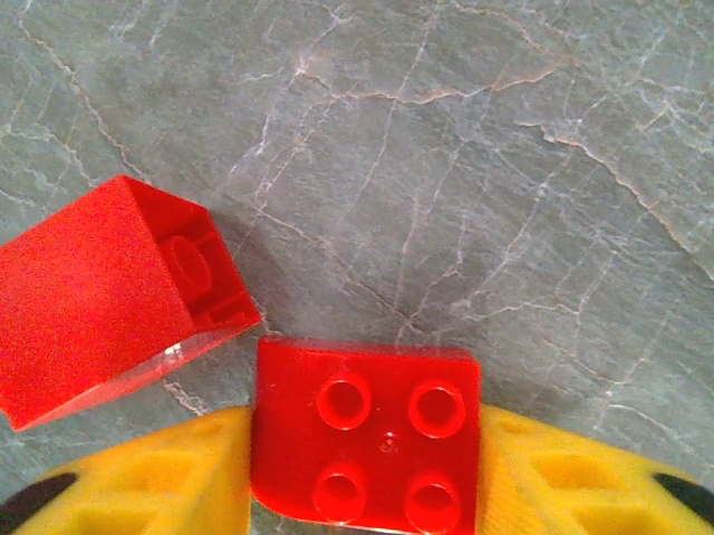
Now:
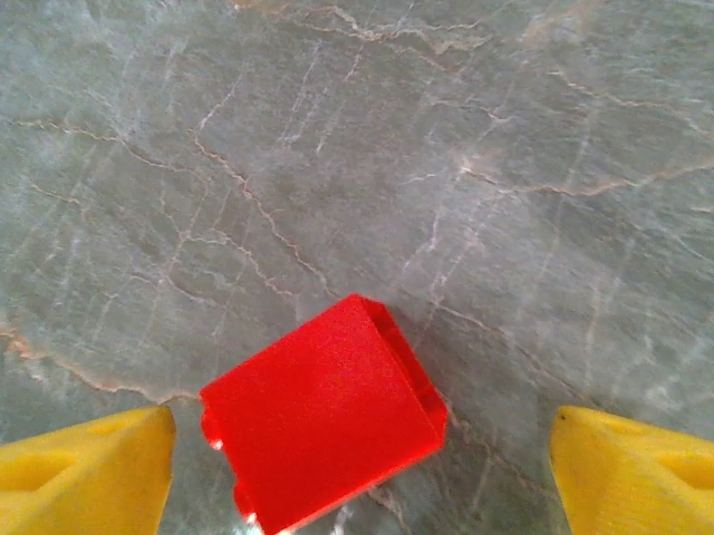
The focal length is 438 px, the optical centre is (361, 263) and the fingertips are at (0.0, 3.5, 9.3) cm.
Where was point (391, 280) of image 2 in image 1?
[216, 185]
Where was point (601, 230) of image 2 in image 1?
[428, 140]
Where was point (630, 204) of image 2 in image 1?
[458, 115]
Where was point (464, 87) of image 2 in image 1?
out of view
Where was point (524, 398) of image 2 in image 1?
[337, 308]
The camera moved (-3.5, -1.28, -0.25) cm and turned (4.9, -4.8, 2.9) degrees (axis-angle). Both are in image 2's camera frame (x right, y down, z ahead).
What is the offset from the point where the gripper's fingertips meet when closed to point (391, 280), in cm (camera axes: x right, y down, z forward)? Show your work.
Same point in image 1: (216, 185)
Lens distortion: small
Without the rotation = (216, 185) rotated by (-4.9, 4.8, -2.9) degrees = (254, 231)
Disparity in x = 254 - 391 = -137 px
Pixels from centre = 254 - 361 = -107 px
Depth = (focal length · move right - pixels from centre · move ahead) / disparity = (438 · (-3.5) - (-107) · (-0.25)) / (-137) = (-1533 - 26.75) / (-137) = -1559.75 / (-137) = 11.4 cm
Right of the camera = (x - centre x) · depth / focal length = (391 - 361) · 11.4 / 438 = 0.8 cm
Down from the camera = (y - centre y) · depth / focal length = (280 - 263) · 11.4 / 438 = 0.4 cm
Offset = (right, down, depth) - fingertips = (0.8, 0.4, 11.4) - (0.0, 3.5, 9.3) = (0.8, -3.1, 2.1) cm
Between the fingers? no
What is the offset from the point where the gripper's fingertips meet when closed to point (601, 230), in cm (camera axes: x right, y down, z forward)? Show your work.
Same point in image 1: (428, 140)
Lens distortion: small
Without the rotation = (428, 140) rotated by (-4.9, 4.8, -2.9) degrees = (459, 174)
Disparity in x = 459 - 601 = -142 px
Pixels from centre = 459 - 361 = 98 px
Depth = (focal length · move right - pixels from centre · move ahead) / disparity = (438 · (-3.5) - 98 · (-0.25)) / (-142) = (-1533 - (-24.5)) / (-142) = -1508.5 / (-142) = 10.6 cm
Right of the camera = (x - centre x) · depth / focal length = (601 - 361) · 10.6 / 438 = 5.8 cm
Down from the camera = (y - centre y) · depth / focal length = (230 - 263) · 10.6 / 438 = -0.8 cm
Offset = (right, down, depth) - fingertips = (5.8, -0.8, 10.6) - (0.0, 3.5, 9.3) = (5.8, -4.3, 1.3) cm
Between the fingers? no
